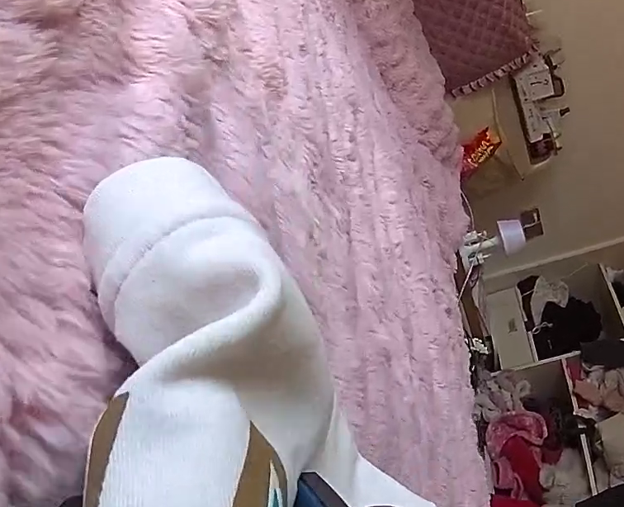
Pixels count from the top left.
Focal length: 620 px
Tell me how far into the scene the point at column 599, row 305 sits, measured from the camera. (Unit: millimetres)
Its depth is about 2881mm.
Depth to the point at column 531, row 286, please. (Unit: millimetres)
2915mm.
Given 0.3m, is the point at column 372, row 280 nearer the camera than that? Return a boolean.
False
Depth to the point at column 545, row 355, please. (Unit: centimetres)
Close to 270.4cm.
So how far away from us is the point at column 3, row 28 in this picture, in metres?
It's roughly 0.120m from the lens.
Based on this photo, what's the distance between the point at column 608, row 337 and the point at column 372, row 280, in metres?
Close to 2.739m.
